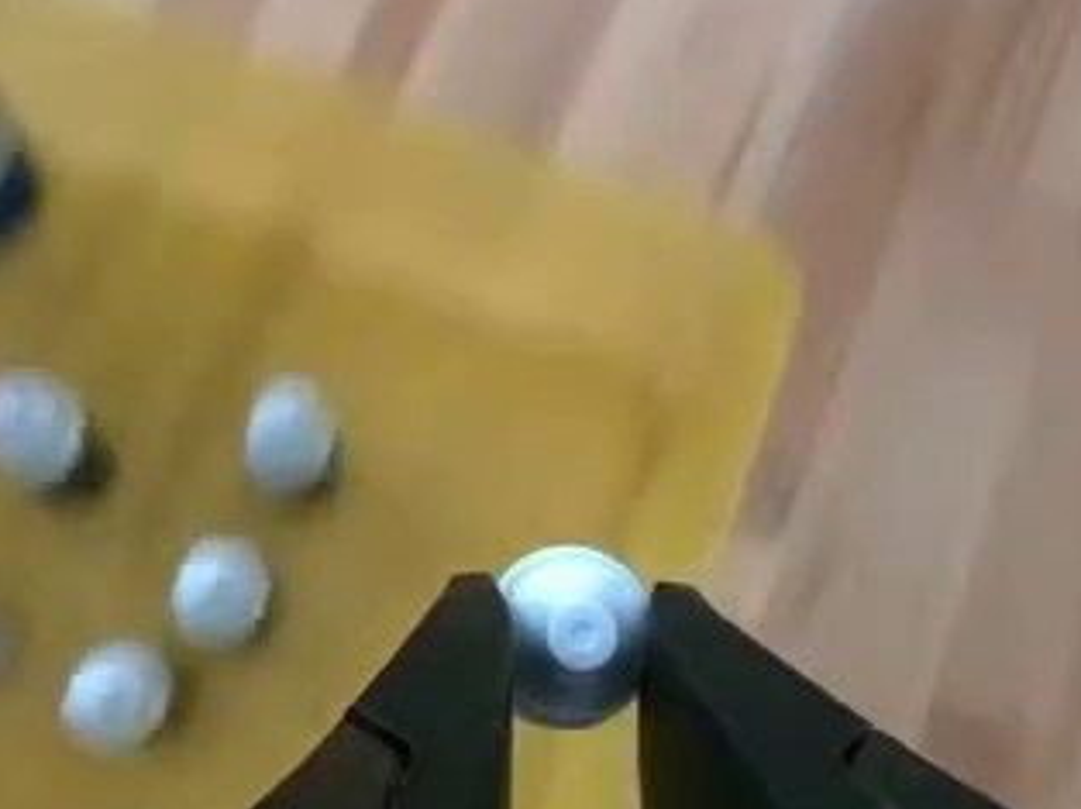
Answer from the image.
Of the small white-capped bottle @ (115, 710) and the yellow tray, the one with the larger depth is the yellow tray.
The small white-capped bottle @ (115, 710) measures 2cm across.
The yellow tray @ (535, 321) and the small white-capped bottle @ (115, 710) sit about 13cm from each other.
